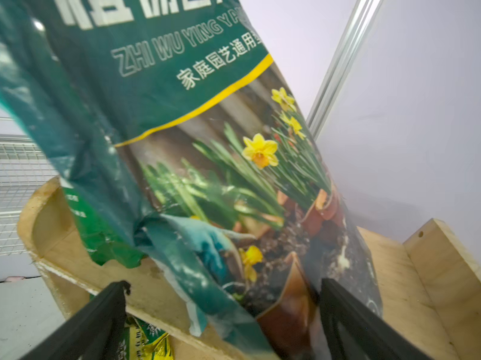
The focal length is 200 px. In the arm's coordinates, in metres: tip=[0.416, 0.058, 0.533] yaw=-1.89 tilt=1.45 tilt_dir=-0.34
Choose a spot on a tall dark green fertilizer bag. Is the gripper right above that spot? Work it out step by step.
Tall dark green fertilizer bag: at (146, 91)
Going straight down, the gripper lands at: (221, 290)
Offset right in the picture ~ -0.049 m
Offset up in the picture ~ 0.052 m
Picture right, in the arm's axes = (cos(yaw), sin(yaw)) = (cos(-1.89), sin(-1.89)) = (-0.314, -0.949)
Picture up, in the arm's axes = (-sin(yaw), cos(yaw)) = (0.949, -0.314)
Move = offset right * picture right + offset up * picture up = -0.049 * (-0.314, -0.949) + 0.052 * (0.949, -0.314) = (0.065, 0.030) m
Goal = tip + move = (0.416, 0.058) + (0.065, 0.030) = (0.481, 0.088) m
Length of the move = sqrt(0.065**2 + 0.030**2) = 0.072 m
Lined up (within 0.02 m)? 0.072 >= 0.02, so no
